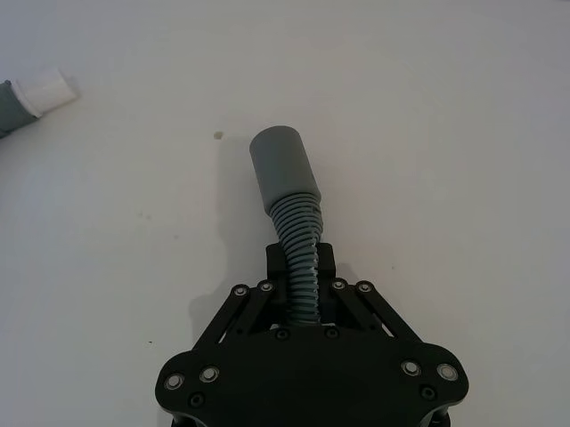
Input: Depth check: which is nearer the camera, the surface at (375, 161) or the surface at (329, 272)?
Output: the surface at (329, 272)
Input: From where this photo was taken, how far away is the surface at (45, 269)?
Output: about 18.3 cm
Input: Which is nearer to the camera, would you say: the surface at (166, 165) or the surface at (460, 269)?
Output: the surface at (460, 269)
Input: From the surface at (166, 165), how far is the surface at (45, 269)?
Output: about 8.5 cm
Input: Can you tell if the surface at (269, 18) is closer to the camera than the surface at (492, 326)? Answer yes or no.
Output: no
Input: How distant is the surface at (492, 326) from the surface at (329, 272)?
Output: about 8.0 cm
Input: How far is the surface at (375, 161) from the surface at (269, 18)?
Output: about 12.9 cm
